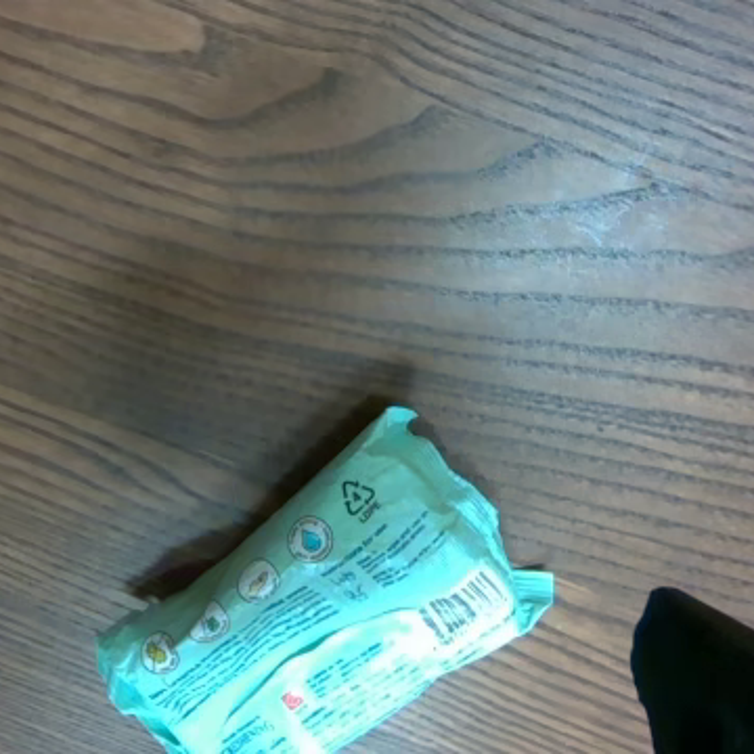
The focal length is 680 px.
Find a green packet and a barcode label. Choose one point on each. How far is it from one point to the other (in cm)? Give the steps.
Green packet: pixel (367, 593), depth ≈ 19.3 cm
Barcode label: pixel (470, 610), depth ≈ 19.7 cm
Gap in the image plane ≈ 3.1 cm
Depth gap = 19.7 - 19.3 = 0.4 cm
Straight-line distance = √(gap in the image plane² + depth gap²) = √(3.1² + 0.4²) = 3.1 cm
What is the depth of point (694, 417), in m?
0.20
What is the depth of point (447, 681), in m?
0.22
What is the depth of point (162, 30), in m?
0.19
